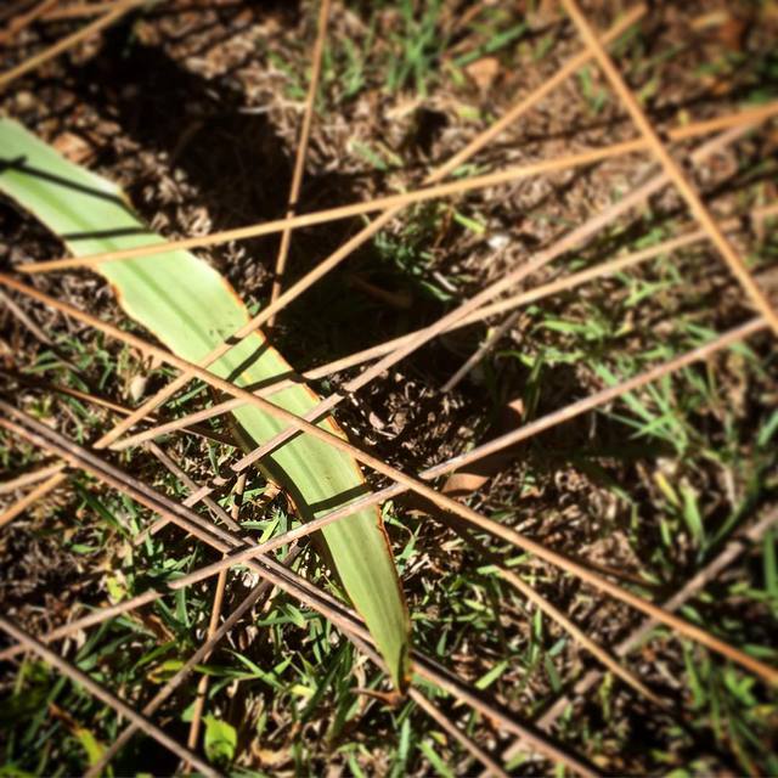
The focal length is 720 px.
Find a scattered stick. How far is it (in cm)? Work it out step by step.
Location: (474, 303)
Endpoints: (192, 502), (747, 128)
Size in the image = sqrt((747 - 192)^2 + (502 - 128)^2) = 669 px
True size ≈ 11.8 cm
Distance = focal length * true size / size in the image = 720 * 11.8 / 669 = 12.7 cm
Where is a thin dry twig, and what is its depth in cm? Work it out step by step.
Location: (213, 626)
Endpoints: (186, 770), (242, 473)
Size in the image = sqrt((242 - 186)^2 + (770 - 473)^2) = 302 px
True size ≈ 5.6 cm
Distance = focal length * true size / size in the image = 720 * 5.6 / 302 = 13.4 cm
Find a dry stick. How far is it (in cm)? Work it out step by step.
Location: (361, 207)
Endpoints: (15, 268), (774, 110)
Size in the image = sqrt((774 - 15)^2 + (268 - 110)^2) = 775 px
True size ≈ 13.9 cm
Distance = focal length * true size / size in the image = 720 * 13.9 / 775 = 12.9 cm
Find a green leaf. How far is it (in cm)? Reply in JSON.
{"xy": [219, 740], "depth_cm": 14.3}
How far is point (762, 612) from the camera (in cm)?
16.7
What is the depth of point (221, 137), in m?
0.188
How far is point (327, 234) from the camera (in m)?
0.175
